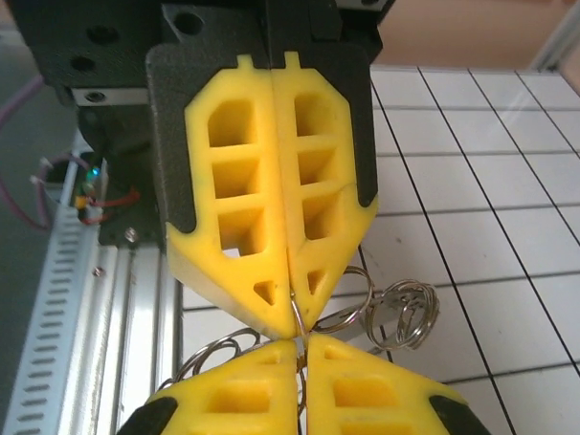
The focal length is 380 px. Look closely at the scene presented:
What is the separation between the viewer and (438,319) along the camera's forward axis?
1.317 feet

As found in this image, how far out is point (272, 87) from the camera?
0.270 feet

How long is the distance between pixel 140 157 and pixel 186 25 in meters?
0.323

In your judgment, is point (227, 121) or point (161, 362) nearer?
point (227, 121)

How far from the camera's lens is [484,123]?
60.3 centimetres

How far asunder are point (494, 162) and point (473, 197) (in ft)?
0.296

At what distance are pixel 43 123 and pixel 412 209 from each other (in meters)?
0.486

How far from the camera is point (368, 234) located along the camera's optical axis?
17.80 inches

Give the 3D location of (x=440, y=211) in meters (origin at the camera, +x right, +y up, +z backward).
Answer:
(0.195, 0.007, -0.486)

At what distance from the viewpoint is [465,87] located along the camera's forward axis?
65.3 centimetres

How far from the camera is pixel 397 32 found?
674mm

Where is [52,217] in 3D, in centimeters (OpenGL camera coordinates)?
(-25.9, 0.0, -41.0)

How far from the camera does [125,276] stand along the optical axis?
1.255 ft

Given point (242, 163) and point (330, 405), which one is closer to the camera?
point (330, 405)

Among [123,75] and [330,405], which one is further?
[123,75]

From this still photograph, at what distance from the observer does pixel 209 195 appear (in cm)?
7.9

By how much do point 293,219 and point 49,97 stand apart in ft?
1.828
